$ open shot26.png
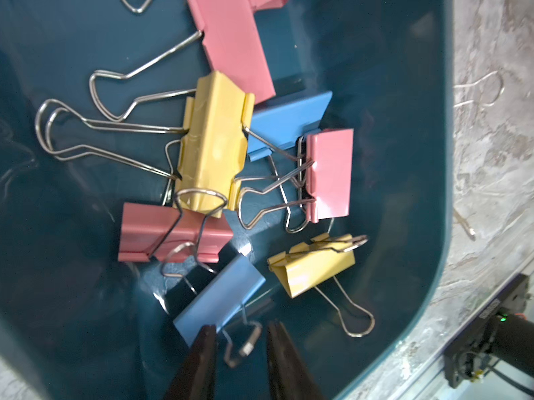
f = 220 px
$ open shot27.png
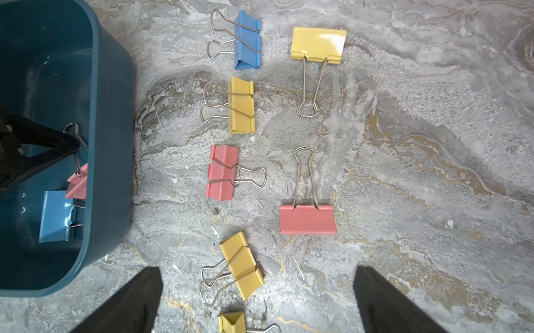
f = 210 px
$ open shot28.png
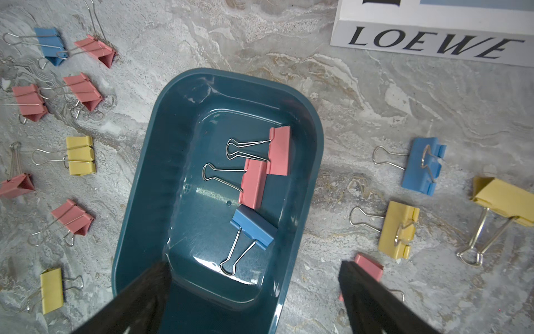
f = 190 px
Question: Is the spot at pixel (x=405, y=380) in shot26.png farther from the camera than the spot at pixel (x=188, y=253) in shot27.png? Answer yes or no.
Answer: Yes

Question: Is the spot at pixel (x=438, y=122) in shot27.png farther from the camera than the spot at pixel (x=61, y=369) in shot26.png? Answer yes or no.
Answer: Yes

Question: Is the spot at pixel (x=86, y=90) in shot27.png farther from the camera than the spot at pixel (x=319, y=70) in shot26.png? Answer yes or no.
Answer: Yes

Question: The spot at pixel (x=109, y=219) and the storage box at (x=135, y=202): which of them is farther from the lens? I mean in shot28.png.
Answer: spot at pixel (x=109, y=219)

